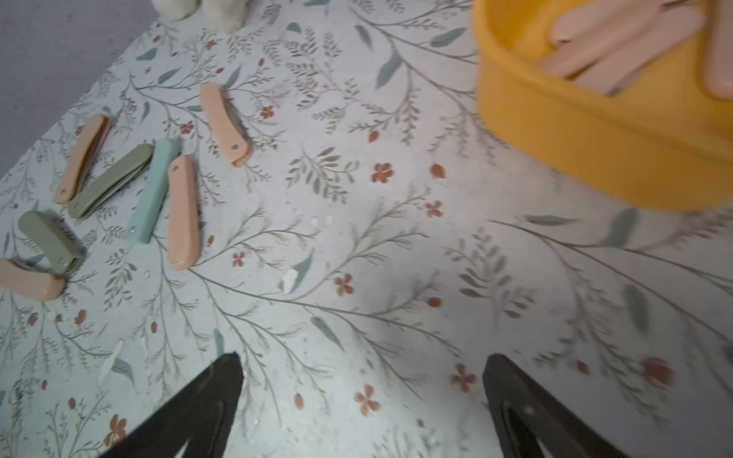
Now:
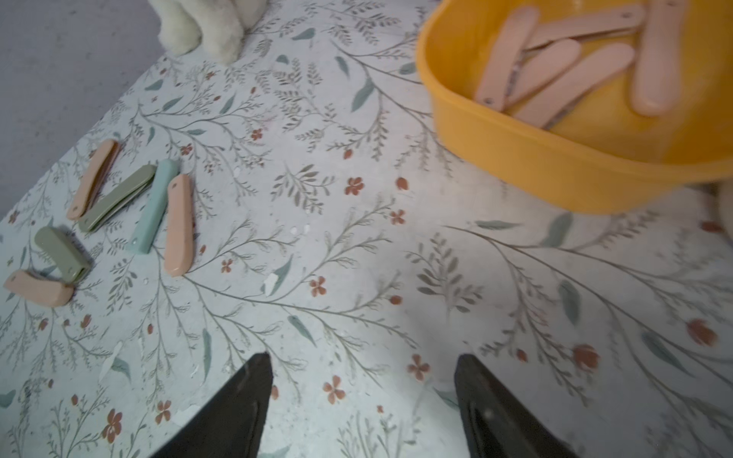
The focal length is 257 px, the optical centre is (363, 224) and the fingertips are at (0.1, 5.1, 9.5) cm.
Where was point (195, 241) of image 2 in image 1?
[202, 231]
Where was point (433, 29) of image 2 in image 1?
out of view
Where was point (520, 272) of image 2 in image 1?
[578, 274]
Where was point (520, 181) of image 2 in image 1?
[576, 169]
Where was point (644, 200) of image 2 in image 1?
[723, 194]
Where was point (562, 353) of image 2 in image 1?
[629, 366]
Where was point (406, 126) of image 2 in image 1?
[440, 106]
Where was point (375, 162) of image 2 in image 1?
[405, 147]
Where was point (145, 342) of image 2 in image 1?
[149, 341]
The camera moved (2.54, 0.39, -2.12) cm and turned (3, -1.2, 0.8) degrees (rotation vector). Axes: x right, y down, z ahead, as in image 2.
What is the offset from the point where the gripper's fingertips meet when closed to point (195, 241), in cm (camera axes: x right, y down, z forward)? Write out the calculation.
Match in image 1: (202, 231)
Lens distortion: small
Without the rotation = (202, 231) rotated by (-3, 1.2, -0.8) degrees = (209, 247)
Disparity in x = 209 - 195 = 14 px
Pixels from centre = 209 - 363 = -154 px
Depth = (focal length * move right - pixels from centre * move ahead) / disparity = (257 * 2.54 - (-154) * (-2.12)) / 14 = (652.78 - 326.48) / 14 = 326.3 / 14 = 23.3 cm
Right of the camera = (x - centre x) * depth / focal length = (195 - 363) * 23.3 / 257 = -15.2 cm
Down from the camera = (y - centre y) * depth / focal length = (241 - 224) * 23.3 / 257 = 1.5 cm
From the fingertips = (right, down, depth) - fingertips = (-15.2, 1.5, 23.3) - (0.1, 5.1, 9.5) = (-15.3, -3.6, 13.8) cm
If I closed now, would that point be between the fingertips? no
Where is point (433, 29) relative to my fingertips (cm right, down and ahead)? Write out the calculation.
Match in image 1: out of view, so can't triangulate
Depth ≈ 16.1 cm
Right of the camera ≈ 4.4 cm
Down from the camera ≈ -11.4 cm
From the fingertips = (right, down, depth) - fingertips = (4.4, -11.4, 16.1) - (0.1, 5.1, 9.5) = (4.3, -16.5, 6.6) cm
If I closed now, would that point be between the fingertips? no
